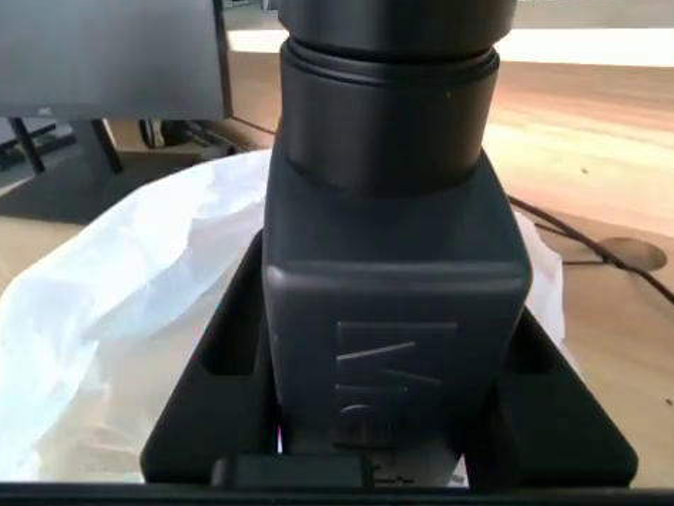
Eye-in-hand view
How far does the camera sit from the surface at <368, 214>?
0.067 m
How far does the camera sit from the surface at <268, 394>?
0.078 m
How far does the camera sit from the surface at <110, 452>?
0.188 m
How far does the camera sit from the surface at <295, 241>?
0.063 m
